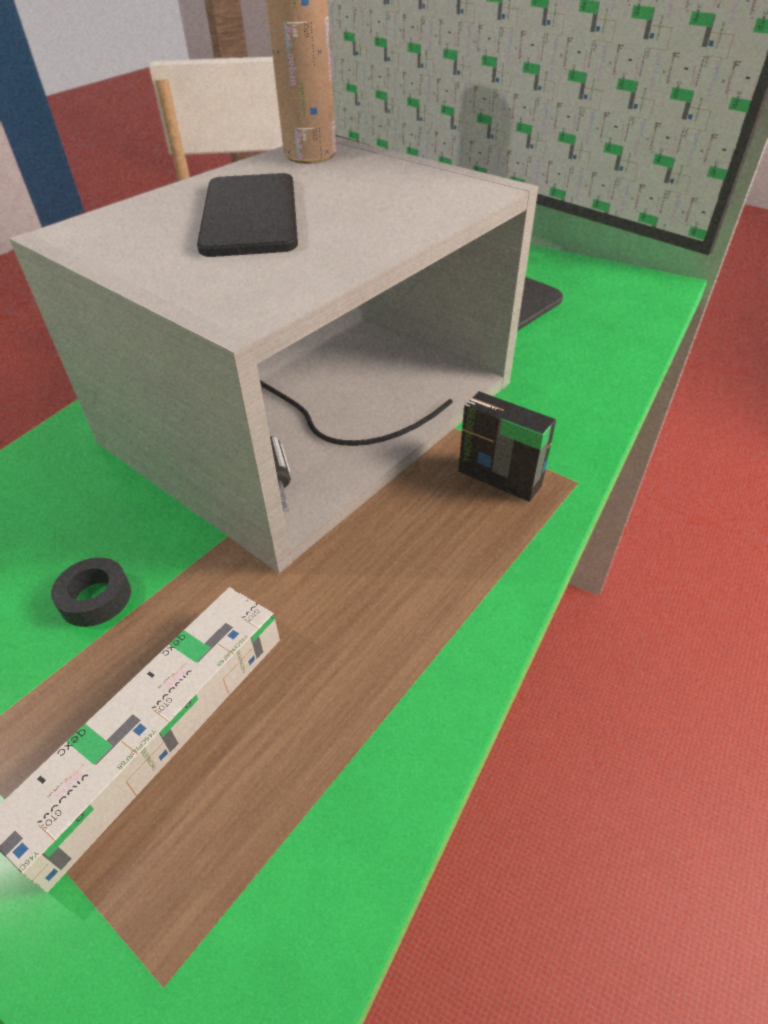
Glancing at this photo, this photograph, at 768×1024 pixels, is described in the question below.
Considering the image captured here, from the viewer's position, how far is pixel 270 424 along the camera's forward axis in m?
0.655

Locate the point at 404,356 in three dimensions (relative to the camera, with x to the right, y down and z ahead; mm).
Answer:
(24, -180, 742)

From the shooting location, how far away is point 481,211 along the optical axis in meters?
0.539

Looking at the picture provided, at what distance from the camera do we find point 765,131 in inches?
30.08

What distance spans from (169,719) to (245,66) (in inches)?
57.47

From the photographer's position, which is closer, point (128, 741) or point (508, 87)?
point (128, 741)

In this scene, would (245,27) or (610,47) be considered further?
(245,27)

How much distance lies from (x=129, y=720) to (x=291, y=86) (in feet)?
1.821

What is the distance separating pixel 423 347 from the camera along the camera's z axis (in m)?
0.755

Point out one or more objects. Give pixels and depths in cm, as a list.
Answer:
- box (131, 739): 39.8 cm

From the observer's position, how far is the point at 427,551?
55.1 cm

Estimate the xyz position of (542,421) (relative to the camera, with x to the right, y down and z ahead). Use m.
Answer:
(0.136, -0.077, 0.548)

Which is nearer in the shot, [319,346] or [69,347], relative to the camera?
[69,347]

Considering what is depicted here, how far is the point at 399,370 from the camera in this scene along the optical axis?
72.1cm

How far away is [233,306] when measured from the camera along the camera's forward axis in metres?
0.429

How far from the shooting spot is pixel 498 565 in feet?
1.769

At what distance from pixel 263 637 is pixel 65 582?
6.89 inches
